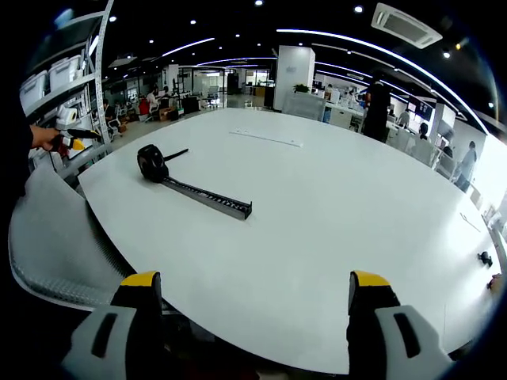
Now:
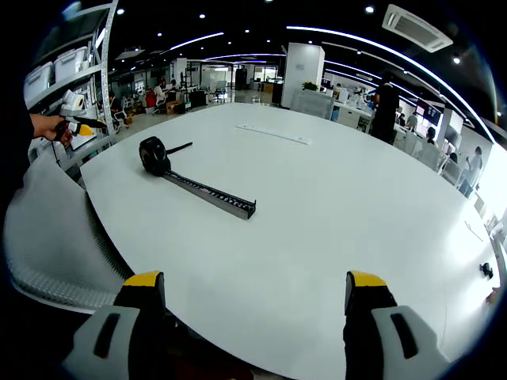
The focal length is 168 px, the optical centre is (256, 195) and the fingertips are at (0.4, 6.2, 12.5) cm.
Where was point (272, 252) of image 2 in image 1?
[271, 250]
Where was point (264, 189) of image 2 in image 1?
[259, 192]
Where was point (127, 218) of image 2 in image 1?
[129, 224]
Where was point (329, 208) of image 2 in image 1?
[323, 207]
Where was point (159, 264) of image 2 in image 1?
[161, 266]
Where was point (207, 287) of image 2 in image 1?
[209, 286]
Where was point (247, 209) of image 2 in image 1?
[244, 211]
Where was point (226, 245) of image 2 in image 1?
[226, 246]
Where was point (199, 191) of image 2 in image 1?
[197, 196]
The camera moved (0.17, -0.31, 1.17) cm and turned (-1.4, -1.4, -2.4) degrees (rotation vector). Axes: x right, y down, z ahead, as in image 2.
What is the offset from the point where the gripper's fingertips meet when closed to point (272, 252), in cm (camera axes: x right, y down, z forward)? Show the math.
Same point in image 1: (271, 250)
Lens distortion: small
Without the rotation = (271, 250) rotated by (1.4, 1.4, 2.4) degrees = (273, 246)
Disparity in y = 246 − 252 = -6 px, too small to triangulate
Depth ≈ 22.6 cm
Right of the camera ≈ 2.3 cm
Down from the camera ≈ 7.9 cm
From the fingertips = (right, down, depth) − fingertips = (2.3, 7.9, 22.6) − (0.4, 6.2, 12.5) = (1.9, 1.7, 10.1) cm
Is that point where the fingertips would close? no
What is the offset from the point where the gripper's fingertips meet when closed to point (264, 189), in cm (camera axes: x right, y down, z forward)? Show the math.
Same point in image 1: (259, 192)
Lens distortion: small
Without the rotation = (259, 192) rotated by (1.4, 1.4, 2.4) degrees = (263, 188)
Disparity in x = 263 − 264 = -1 px, too small to triangulate
Depth ≈ 33.3 cm
Right of the camera = (x − centre x) × depth / focal length = (264 − 256) × 33.3 / 168 = 1.6 cm
Down from the camera = (y − centre y) × depth / focal length = (189 − 195) × 33.3 / 168 = -1.2 cm
From the fingertips = (right, down, depth) − fingertips = (1.6, -1.2, 33.3) − (0.4, 6.2, 12.5) = (1.2, -7.4, 20.8) cm
Is that point where the fingertips would close? no
